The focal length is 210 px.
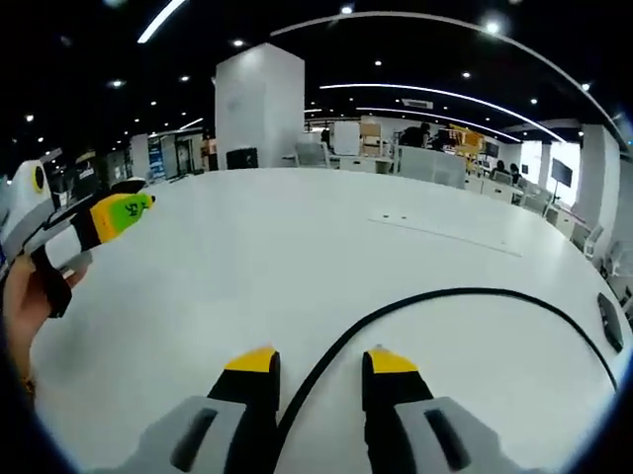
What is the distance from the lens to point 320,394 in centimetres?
9.9

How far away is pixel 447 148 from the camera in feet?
11.869

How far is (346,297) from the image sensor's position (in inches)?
6.88

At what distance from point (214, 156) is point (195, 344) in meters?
3.766

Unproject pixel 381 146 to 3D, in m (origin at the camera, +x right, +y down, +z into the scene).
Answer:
(0.880, -1.514, 2.635)

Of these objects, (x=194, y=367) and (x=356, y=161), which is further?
(x=356, y=161)

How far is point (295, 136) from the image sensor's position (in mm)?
2921

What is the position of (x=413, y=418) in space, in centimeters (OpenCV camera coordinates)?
(3.3, 5.9, 5.1)

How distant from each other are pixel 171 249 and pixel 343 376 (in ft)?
0.948

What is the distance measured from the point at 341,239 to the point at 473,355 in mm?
205

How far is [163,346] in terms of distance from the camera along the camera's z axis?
0.383 feet

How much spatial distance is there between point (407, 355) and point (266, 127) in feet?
9.536

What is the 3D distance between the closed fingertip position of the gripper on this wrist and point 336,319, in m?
0.025

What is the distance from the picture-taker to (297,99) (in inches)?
105.55

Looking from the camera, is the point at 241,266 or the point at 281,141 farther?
the point at 281,141

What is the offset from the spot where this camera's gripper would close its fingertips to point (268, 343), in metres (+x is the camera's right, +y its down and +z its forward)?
(-0.047, 0.009, 0.005)

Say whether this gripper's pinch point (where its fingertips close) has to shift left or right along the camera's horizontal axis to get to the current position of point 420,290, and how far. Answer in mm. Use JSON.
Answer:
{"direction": "right", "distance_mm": 83}

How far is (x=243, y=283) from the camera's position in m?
0.191

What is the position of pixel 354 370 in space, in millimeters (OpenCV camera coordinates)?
(21, 74, 113)

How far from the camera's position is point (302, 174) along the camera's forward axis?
81.6 cm

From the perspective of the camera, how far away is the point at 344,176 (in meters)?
0.756

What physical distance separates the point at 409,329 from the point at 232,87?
11.397 ft

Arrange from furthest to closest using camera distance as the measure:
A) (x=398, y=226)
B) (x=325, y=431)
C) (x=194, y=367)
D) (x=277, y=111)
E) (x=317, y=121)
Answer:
(x=317, y=121) > (x=277, y=111) > (x=398, y=226) > (x=194, y=367) > (x=325, y=431)

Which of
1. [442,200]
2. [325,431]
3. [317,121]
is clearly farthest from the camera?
[317,121]

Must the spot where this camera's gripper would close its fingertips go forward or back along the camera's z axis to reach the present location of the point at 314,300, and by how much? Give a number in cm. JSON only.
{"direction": "forward", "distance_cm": 4.4}

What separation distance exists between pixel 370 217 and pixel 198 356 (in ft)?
1.031

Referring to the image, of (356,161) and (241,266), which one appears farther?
(356,161)
